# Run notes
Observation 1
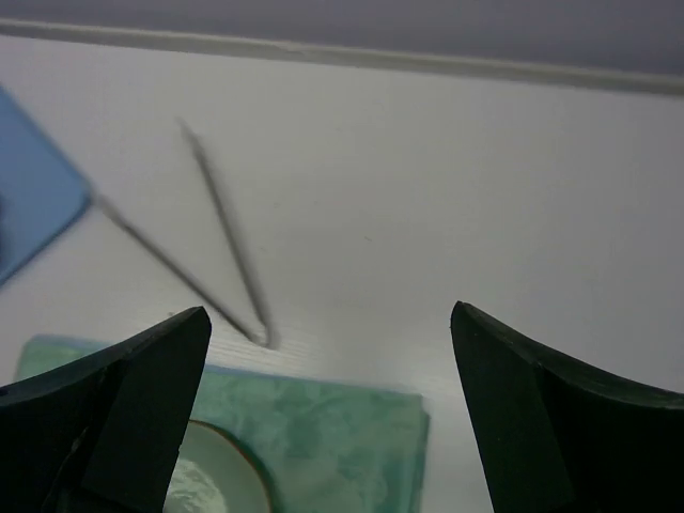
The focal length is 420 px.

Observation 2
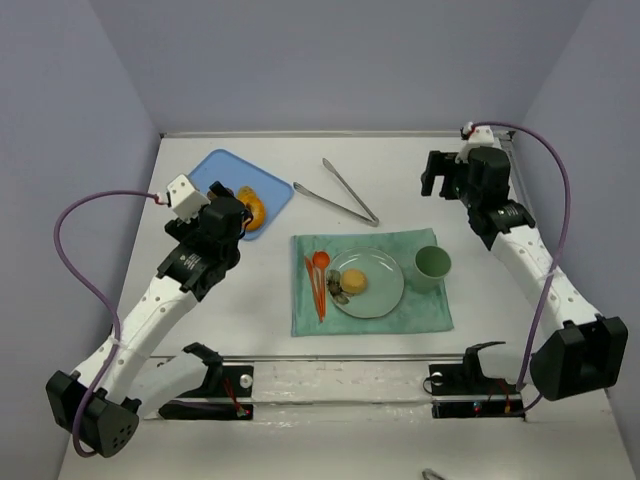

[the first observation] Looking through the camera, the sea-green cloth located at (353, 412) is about 372 mm away.
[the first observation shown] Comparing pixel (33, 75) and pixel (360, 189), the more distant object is pixel (33, 75).
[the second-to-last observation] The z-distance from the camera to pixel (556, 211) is 420 mm.
